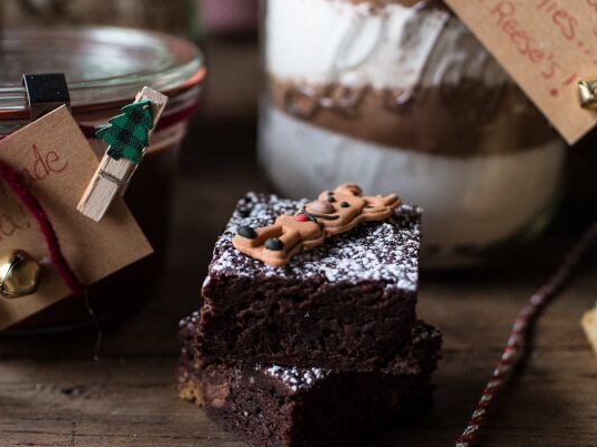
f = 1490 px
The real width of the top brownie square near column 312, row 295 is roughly 2.0 inches.
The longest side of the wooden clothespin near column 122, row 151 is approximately 1.4 inches.
